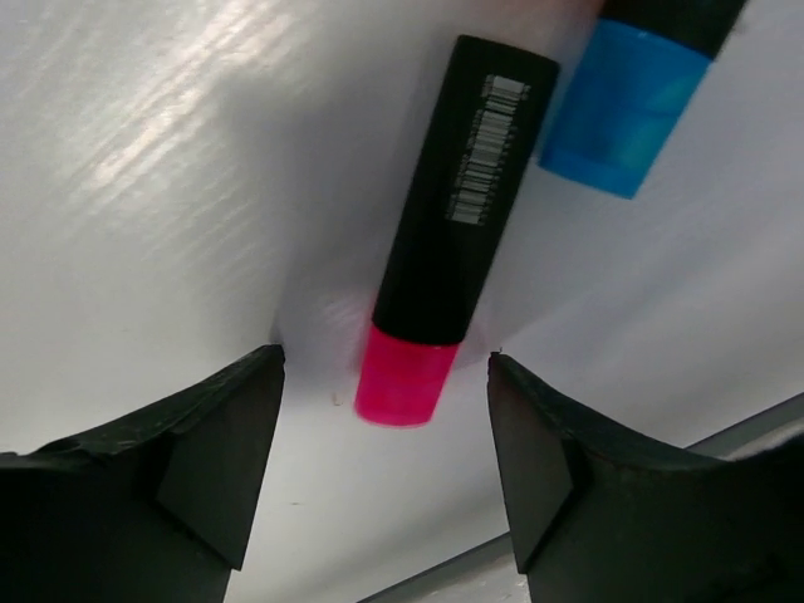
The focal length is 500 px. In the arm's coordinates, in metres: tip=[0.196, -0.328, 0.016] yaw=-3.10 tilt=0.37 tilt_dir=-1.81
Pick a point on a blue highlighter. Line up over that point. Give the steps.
Blue highlighter: at (651, 50)
Where the gripper would land: (381, 361)
Offset right in the picture ≈ 0.054 m
Offset up in the picture ≈ 0.085 m
Picture right, in the arm's axes = (cos(yaw), sin(yaw)) = (cos(-3.10), sin(-3.10)) = (-0.999, -0.042)
Picture up, in the arm's axes = (-sin(yaw), cos(yaw)) = (0.042, -0.999)
Move = offset right * picture right + offset up * picture up = 0.054 * (-0.999, -0.042) + 0.085 * (0.042, -0.999) = (-0.050, -0.087) m
Target = tip + move = (0.196, -0.328) + (-0.050, -0.087) = (0.146, -0.415) m
Length of the move = sqrt((-0.050)^2 + (-0.087)^2) = 0.100 m
Lined up to begin with (within 0.02 m)? 0.100 >= 0.02, so no
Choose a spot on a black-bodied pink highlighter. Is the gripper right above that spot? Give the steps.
Black-bodied pink highlighter: at (498, 87)
Where the gripper would land: (381, 361)
Offset right in the picture ≈ 0.024 m
Offset up in the picture ≈ 0.078 m
Picture right, in the arm's axes = (cos(yaw), sin(yaw)) = (cos(-3.10), sin(-3.10)) = (-0.999, -0.042)
Picture up, in the arm's axes = (-sin(yaw), cos(yaw)) = (0.042, -0.999)
Move = offset right * picture right + offset up * picture up = 0.024 * (-0.999, -0.042) + 0.078 * (0.042, -0.999) = (-0.021, -0.079) m
Target = tip + move = (0.196, -0.328) + (-0.021, -0.079) = (0.175, -0.407) m
Length of the move = sqrt((-0.021)^2 + (-0.079)^2) = 0.082 m
Lined up (within 0.02 m)? 0.082 >= 0.02, so no
